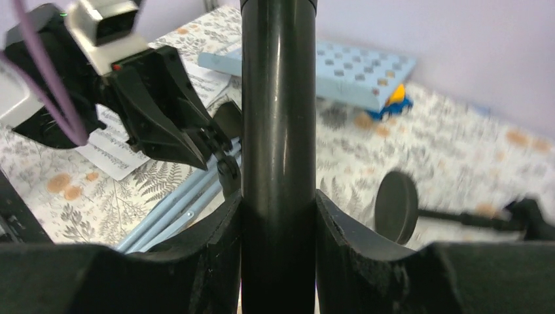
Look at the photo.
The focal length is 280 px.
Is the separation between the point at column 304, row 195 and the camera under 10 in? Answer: Yep.
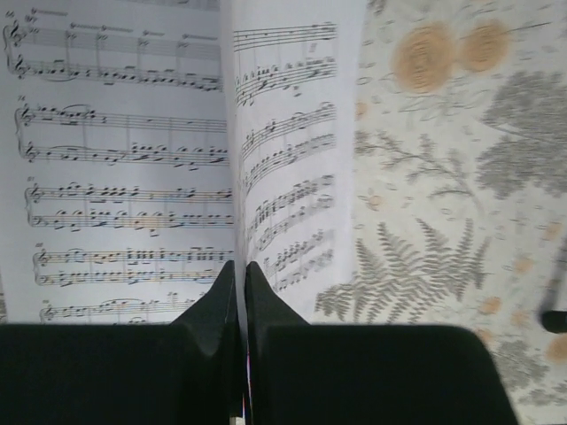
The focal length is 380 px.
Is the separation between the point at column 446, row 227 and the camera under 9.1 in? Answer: Nope.
